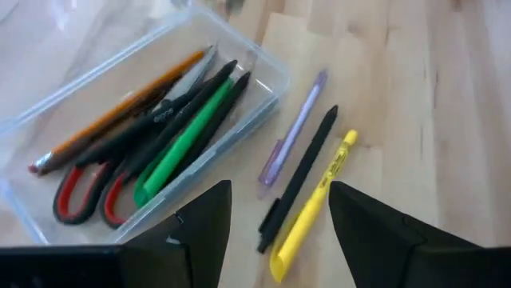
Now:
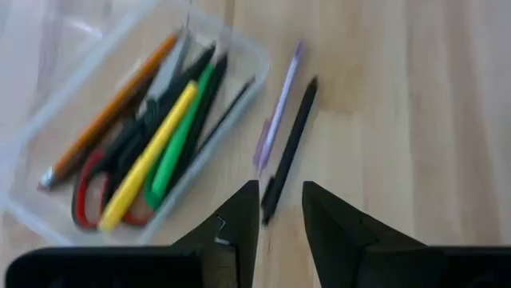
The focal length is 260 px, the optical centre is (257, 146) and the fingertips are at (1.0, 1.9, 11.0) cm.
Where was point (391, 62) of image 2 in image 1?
[415, 102]
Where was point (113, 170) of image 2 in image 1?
[109, 163]
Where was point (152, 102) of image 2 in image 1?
[167, 101]
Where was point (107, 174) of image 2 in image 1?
[101, 168]
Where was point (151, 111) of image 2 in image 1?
[163, 111]
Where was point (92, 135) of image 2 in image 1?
[99, 126]
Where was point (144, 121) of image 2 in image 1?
[154, 117]
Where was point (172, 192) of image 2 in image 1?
[164, 194]
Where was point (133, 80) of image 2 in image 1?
[153, 84]
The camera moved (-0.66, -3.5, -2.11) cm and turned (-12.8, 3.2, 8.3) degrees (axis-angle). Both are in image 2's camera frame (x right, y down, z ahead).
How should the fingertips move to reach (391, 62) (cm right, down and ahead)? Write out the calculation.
Match in image 1: (415, 102)
Lens distortion: small
With the camera's turn undone = (415, 102) rotated by (12.8, -3.2, -8.3) degrees = (394, 18)
Parallax in y = 18 - 62 = -44 px
Pixels from centre = 18 - 146 = -128 px
Depth = (focal length × move down - pixels from centre × move ahead) / parallax = (260 × (-3.5) - (-128) × (-2.11)) / (-44) = (-910 - 270.08) / (-44) = -1180.08 / (-44) = 26.8 cm
Right of the camera ≈ 14.0 cm
Down from the camera ≈ -8.9 cm
From the fingertips = (right, down, depth) - fingertips = (14.0, -8.9, 26.8) - (1.0, 1.9, 11.0) = (13.0, -10.8, 15.8) cm
Would the fingertips close on that exact spot? no
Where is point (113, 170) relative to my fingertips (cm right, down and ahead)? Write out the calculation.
Match in image 1: (109, 163)
Lens distortion: small
With the camera's turn undone = (109, 163) rotated by (12.8, -3.2, -8.3) degrees = (89, 128)
Parallax in y = 128 - 170 = -42 px
Pixels from centre = 128 - 146 = -18 px
Depth = (focal length × move down - pixels from centre × move ahead) / parallax = (260 × (-3.5) - (-18) × (-2.11)) / (-42) = (-910 - 37.98) / (-42) = -947.98 / (-42) = 22.6 cm
Right of the camera ≈ -12.7 cm
Down from the camera ≈ 2.0 cm
From the fingertips = (right, down, depth) - fingertips = (-12.7, 2.0, 22.6) - (1.0, 1.9, 11.0) = (-13.7, 0.1, 11.6) cm
Would the fingertips close on that exact spot? no
